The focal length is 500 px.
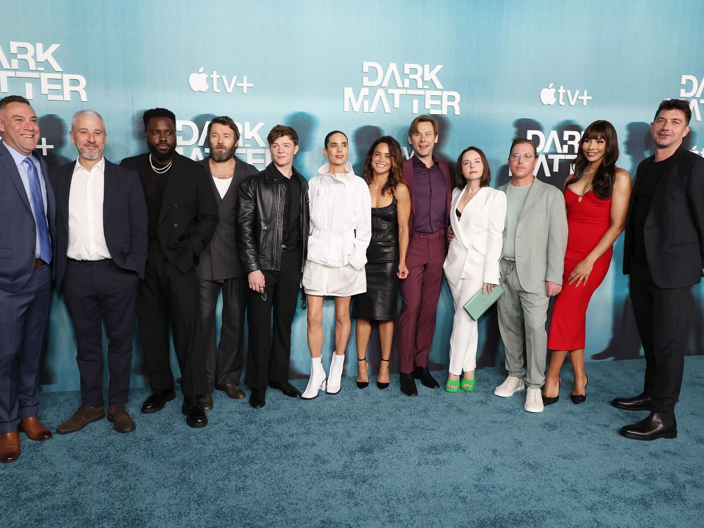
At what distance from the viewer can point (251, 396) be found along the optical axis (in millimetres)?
3573

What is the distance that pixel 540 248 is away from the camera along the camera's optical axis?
3.58 m

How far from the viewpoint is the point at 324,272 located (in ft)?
11.8

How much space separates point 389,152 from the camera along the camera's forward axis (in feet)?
12.1

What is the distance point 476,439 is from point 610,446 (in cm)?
81

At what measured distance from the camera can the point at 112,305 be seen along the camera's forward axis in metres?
3.16

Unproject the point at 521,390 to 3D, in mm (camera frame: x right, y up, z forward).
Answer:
(1316, -983, 3941)

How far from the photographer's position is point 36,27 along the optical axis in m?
3.42

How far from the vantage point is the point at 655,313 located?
325 cm

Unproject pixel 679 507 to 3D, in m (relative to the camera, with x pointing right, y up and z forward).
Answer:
(1.61, -1.20, 2.52)

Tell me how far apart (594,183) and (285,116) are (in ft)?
7.60

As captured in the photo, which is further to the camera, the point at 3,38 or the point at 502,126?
the point at 502,126

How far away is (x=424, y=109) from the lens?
4167 mm

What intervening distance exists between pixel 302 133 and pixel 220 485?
2600 millimetres

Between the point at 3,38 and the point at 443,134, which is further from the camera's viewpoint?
the point at 443,134

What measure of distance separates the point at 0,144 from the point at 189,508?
244cm

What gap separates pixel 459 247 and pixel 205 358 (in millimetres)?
2063

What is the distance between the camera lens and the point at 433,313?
401 cm

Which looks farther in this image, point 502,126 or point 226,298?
point 502,126

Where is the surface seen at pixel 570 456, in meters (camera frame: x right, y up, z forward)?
(1.28, -1.13, 2.97)

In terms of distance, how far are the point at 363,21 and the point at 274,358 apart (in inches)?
107
